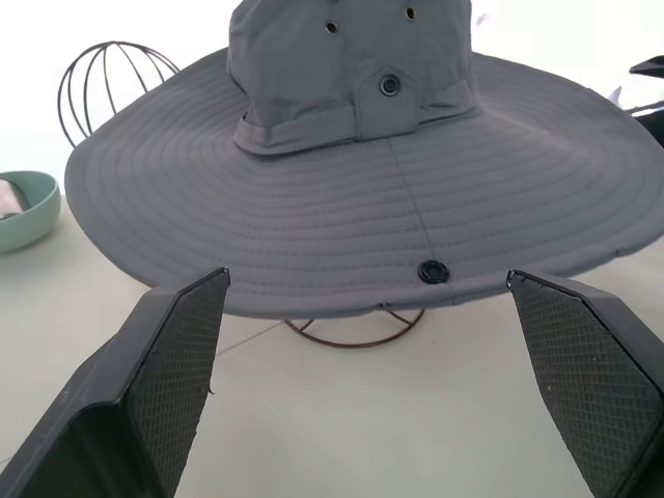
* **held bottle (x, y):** not in frame
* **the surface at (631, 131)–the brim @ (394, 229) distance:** 15 centimetres
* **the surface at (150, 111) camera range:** 24 centimetres
